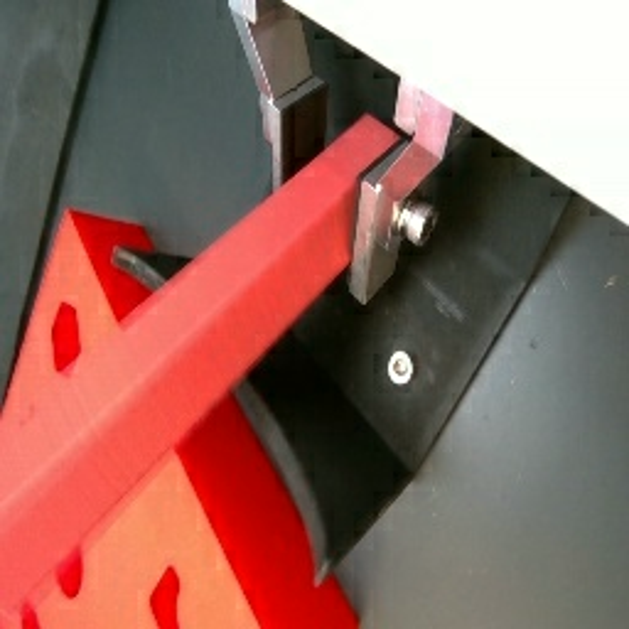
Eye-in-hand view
Operator: Pixel <141, 35> is how far from the camera?
Robot: 10.6 inches
Operator: How far are the board at pixel <175, 554> and pixel <320, 357> from each other?
Robot: 3.6 inches
Operator: Would you say the board at pixel <175, 554> sits under 10 inches away from the camera? (yes/no)
Robot: yes
